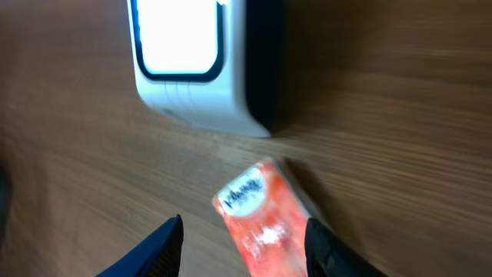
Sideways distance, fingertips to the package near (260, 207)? About 0.010 metres to the right, I think.
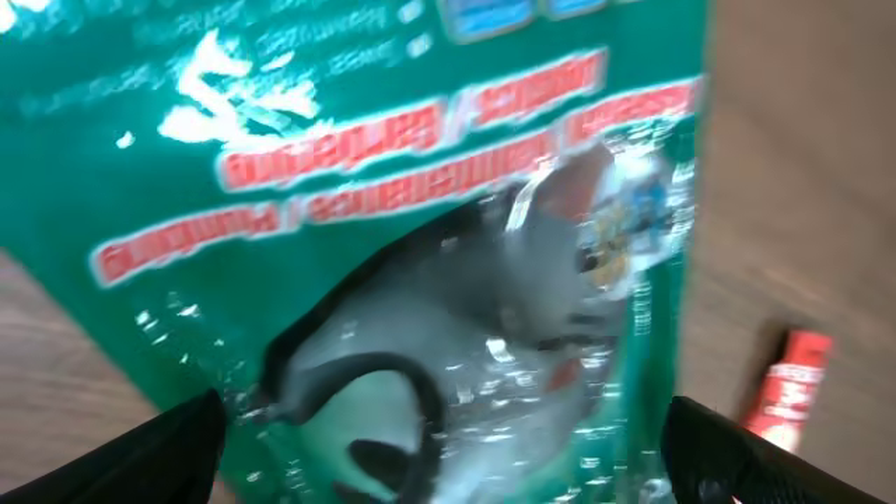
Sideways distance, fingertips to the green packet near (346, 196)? About 0.026 metres to the left, I think.
